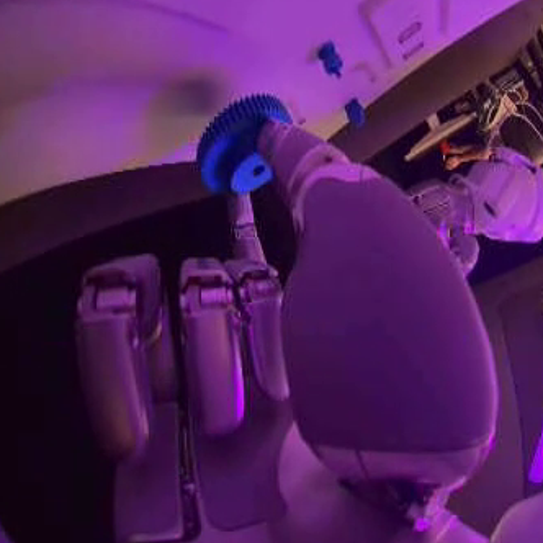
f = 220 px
depth check: the point at column 288, row 76 vs the point at column 437, row 125, which is farther
Options: the point at column 288, row 76 | the point at column 437, row 125
the point at column 437, row 125
depth check: the point at column 403, row 84 beyond the point at column 411, row 25?
Options: Yes | No
Yes
Camera-to-point at column 337, row 110 range?
Options: 0.22 m | 0.44 m
0.22 m
The point at column 115, row 151 from the point at column 288, row 76, distance?
Options: 0.07 m | 0.04 m | 0.13 m | 0.23 m
0.13 m
the depth at the point at column 159, row 179?
Options: 0.12 m | 0.33 m | 0.07 m | 0.20 m
0.20 m
Estimate the camera's range to the point at column 115, row 151.
Options: 0.12 m | 0.07 m | 0.20 m | 0.35 m
0.12 m
what's the real distance the point at column 437, row 125 to the point at column 159, row 179
Options: 0.78 m | 1.67 m
1.67 m
What distance is there between the point at column 337, row 110 and the point at column 403, row 84?
Options: 0.11 m | 0.22 m
0.11 m
